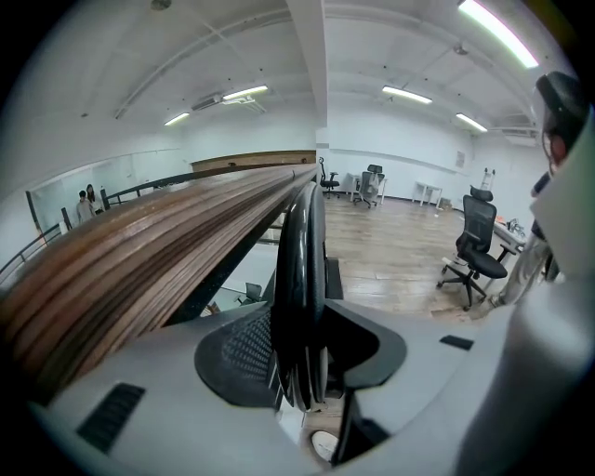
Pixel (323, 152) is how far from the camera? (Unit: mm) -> 3961
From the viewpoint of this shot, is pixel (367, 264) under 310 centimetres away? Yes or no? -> Yes.
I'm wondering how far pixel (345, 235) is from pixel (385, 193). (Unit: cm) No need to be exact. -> 350
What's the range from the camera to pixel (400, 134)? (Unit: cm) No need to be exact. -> 322
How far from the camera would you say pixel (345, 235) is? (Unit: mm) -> 2078
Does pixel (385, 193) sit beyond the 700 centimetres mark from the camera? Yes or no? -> No.
